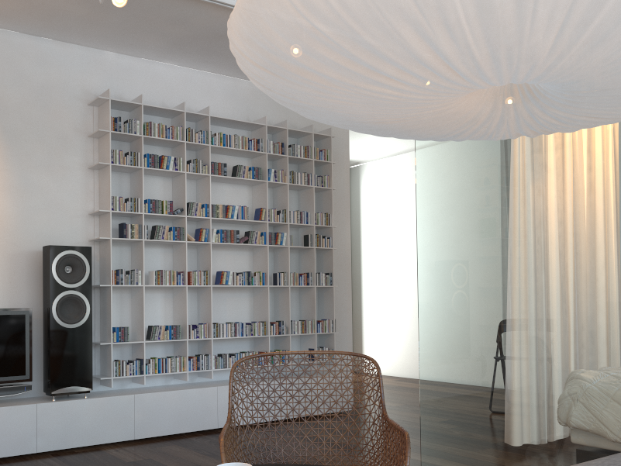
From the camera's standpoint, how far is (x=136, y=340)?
4898 millimetres

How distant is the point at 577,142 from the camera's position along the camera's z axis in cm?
297

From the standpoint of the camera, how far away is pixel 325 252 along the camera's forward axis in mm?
5984

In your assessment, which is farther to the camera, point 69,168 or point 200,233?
point 200,233

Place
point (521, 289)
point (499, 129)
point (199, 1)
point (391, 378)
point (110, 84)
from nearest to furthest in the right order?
point (499, 129), point (521, 289), point (199, 1), point (110, 84), point (391, 378)

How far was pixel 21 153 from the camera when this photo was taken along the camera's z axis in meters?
4.66

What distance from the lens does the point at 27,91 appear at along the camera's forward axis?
4.73 meters

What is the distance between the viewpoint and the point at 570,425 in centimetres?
290

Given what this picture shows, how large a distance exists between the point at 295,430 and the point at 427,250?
2.00m

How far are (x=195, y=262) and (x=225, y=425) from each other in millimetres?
2746

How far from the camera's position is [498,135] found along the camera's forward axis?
7.03ft

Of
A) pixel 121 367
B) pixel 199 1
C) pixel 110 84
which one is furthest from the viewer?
pixel 110 84

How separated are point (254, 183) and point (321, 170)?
738mm

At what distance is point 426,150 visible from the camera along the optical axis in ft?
12.1

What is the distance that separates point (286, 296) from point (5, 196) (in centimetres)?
224

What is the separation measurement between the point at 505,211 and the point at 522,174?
0.18m

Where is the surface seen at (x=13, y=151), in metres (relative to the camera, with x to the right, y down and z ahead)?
(-1.99, -0.54, 4.63)

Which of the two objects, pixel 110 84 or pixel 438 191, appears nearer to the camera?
pixel 438 191

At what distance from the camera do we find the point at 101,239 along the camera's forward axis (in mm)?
4795

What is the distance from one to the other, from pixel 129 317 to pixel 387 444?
2758mm

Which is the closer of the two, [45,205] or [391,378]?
[45,205]

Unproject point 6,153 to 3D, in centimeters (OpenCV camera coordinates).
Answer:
(-202, -53, 460)

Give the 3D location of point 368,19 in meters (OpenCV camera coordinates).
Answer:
(0.12, -0.43, 1.42)
